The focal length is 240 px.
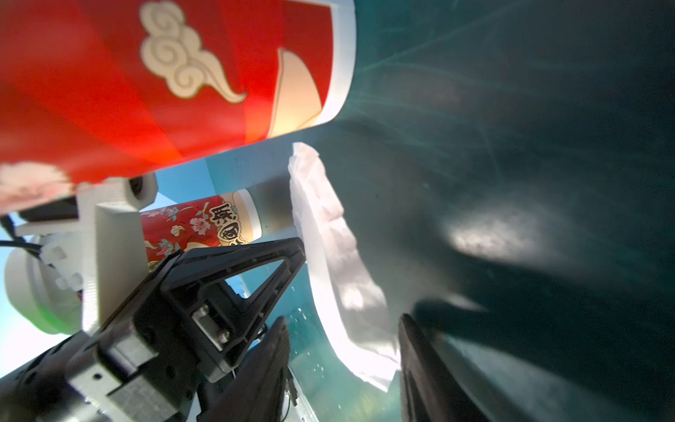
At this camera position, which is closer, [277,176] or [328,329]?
[328,329]

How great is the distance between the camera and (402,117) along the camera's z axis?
0.242ft

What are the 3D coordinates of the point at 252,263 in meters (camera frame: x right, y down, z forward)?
(-0.052, 0.035, 0.149)

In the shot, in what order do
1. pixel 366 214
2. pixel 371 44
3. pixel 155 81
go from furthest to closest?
1. pixel 366 214
2. pixel 371 44
3. pixel 155 81

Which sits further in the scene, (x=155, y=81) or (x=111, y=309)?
(x=111, y=309)

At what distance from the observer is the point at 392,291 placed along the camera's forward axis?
10.1 centimetres

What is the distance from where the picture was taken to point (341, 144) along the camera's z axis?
10.2 cm

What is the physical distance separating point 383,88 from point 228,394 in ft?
0.306

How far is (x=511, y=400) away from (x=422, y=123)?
80 millimetres

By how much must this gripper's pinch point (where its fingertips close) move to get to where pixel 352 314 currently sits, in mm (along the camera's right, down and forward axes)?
(7, -1, 18)

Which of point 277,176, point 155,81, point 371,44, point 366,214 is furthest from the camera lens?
point 277,176

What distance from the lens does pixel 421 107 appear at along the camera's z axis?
0.068 m

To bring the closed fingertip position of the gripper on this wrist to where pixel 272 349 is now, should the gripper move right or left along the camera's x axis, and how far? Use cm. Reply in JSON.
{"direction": "left", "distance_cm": 2.1}

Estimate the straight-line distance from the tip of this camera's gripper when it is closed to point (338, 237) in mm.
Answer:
42

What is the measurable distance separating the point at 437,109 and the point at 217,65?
0.059 metres

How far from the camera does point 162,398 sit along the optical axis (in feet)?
0.351

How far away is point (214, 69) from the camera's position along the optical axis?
0.200ft

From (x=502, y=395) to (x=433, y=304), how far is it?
2.9cm

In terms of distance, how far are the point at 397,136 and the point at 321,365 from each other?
0.731 feet

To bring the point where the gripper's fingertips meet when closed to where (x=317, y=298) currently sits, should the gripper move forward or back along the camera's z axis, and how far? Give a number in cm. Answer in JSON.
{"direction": "forward", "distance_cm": 3.9}

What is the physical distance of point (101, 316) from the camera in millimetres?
111

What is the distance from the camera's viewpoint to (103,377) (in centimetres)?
9.7

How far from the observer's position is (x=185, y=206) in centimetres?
24.2

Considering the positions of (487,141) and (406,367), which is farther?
(406,367)

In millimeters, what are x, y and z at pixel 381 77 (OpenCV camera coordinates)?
(15, -38, 76)

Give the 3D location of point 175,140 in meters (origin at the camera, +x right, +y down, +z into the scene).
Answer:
(-0.045, -0.017, 0.067)

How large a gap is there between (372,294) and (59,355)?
15.5cm
